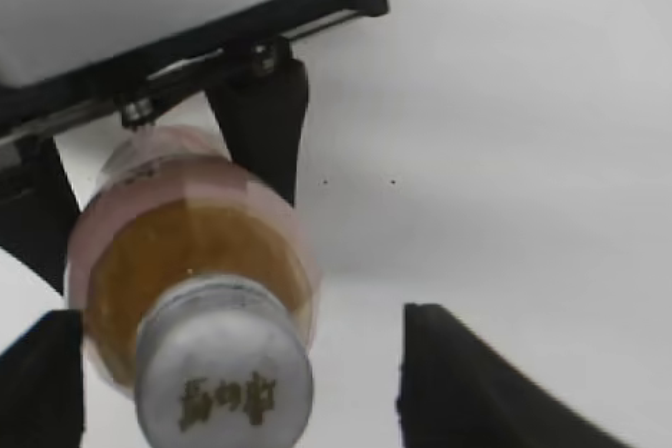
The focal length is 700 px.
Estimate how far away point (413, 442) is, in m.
0.115
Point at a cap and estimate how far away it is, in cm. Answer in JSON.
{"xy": [224, 380], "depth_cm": 10.0}
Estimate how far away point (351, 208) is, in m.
0.329
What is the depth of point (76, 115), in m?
0.168
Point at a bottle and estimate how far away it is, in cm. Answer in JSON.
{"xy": [214, 241], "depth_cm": 13.7}
